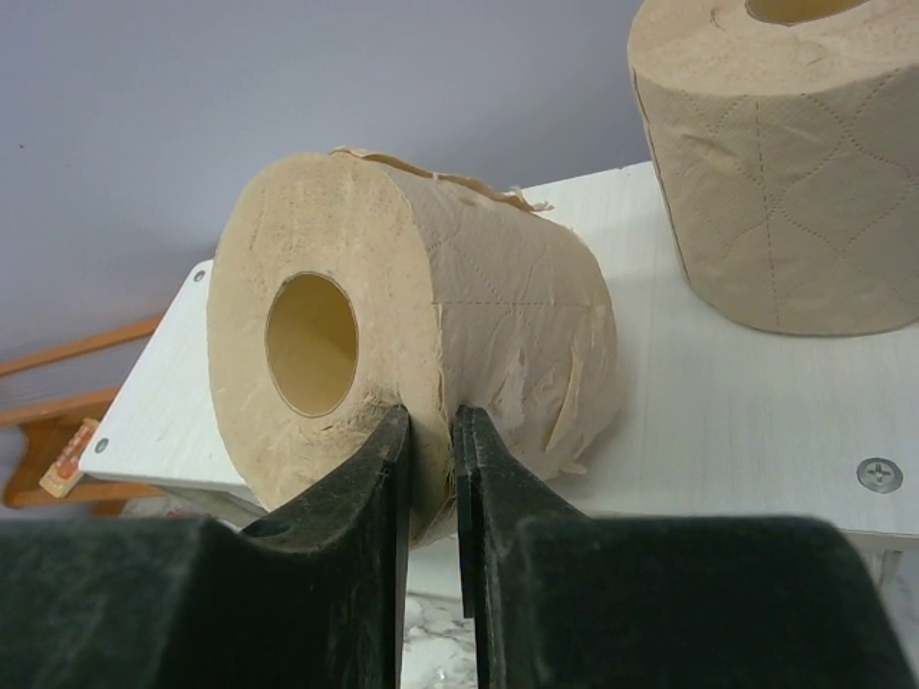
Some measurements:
**In a straight line, how far is the tan paper towel roll at pixel (378, 283) from the fingertips? No need to be exact. Spell it out.**
Thirty-nine millimetres

